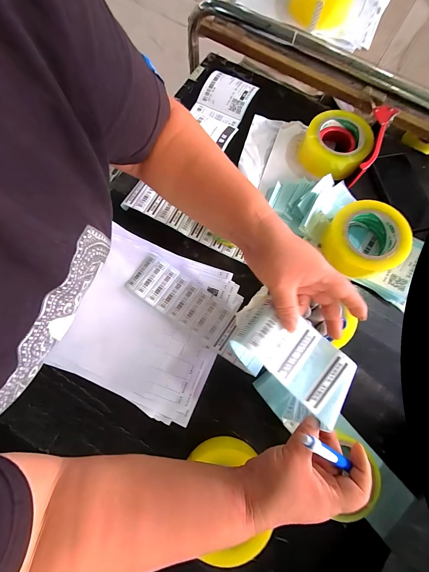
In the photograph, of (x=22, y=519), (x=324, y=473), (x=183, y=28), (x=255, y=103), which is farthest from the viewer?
(x=183, y=28)

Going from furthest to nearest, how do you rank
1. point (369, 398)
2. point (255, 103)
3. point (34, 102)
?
1. point (255, 103)
2. point (369, 398)
3. point (34, 102)

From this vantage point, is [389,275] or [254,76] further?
[254,76]

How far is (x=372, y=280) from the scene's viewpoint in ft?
1.363

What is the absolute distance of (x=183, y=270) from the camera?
40.9cm

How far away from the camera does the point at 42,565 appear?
197 millimetres

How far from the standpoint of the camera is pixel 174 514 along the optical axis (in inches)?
9.02

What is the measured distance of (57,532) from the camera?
0.678ft

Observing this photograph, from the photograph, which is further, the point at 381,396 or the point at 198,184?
the point at 381,396

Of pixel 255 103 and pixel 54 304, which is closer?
pixel 54 304

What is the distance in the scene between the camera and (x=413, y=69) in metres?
0.510

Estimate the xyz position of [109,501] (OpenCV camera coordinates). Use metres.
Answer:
(-0.096, 0.197, 0.224)

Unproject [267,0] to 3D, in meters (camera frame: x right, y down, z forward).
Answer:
(0.114, -0.610, 0.523)

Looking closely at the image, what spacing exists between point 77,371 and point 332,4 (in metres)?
0.834

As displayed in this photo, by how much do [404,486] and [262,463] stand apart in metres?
0.270

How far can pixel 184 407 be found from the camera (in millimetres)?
367

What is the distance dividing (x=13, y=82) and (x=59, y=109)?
27 millimetres

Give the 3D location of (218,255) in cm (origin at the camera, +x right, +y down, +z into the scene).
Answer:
(0.7, -5.4, 42.8)

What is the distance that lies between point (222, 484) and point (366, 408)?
10.29 inches

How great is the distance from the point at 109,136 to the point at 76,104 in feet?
0.143

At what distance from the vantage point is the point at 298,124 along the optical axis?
48.7cm

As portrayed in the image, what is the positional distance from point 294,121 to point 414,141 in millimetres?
262

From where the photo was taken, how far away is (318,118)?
45.3cm
